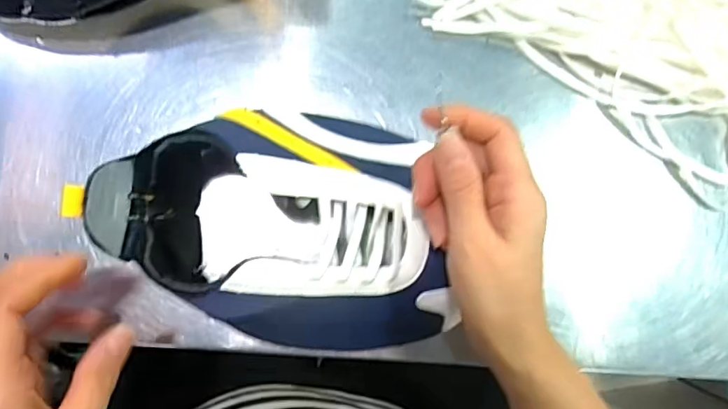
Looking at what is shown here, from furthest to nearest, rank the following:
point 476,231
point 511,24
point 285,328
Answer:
point 511,24
point 285,328
point 476,231

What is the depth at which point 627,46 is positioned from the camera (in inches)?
14.38

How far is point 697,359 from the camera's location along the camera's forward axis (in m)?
0.382

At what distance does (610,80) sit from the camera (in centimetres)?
37.2

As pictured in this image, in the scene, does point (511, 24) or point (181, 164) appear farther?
point (511, 24)

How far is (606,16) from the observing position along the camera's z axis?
364 mm

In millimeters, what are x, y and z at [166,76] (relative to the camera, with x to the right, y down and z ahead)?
(-136, -88, 363)

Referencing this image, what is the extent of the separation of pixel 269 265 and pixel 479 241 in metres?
0.110

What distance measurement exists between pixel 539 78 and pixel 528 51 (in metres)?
0.021

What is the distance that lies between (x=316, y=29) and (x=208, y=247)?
0.170m

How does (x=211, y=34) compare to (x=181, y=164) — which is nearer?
(x=181, y=164)

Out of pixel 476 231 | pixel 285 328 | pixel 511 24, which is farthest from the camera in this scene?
pixel 511 24

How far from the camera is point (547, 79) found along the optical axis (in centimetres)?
38.5

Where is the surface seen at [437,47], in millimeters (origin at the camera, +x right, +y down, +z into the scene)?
(53, -113, 380)

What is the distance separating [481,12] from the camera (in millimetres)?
374

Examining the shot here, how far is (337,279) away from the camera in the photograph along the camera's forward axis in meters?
0.301

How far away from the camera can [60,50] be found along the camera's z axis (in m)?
0.363

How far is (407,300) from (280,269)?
87mm

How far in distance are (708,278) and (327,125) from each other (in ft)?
0.976

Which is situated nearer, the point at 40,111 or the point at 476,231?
the point at 476,231

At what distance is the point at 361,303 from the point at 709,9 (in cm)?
30.8

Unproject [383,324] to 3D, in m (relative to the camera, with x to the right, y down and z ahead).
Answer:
(0.012, 0.077, 0.341)

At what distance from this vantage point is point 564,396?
278mm
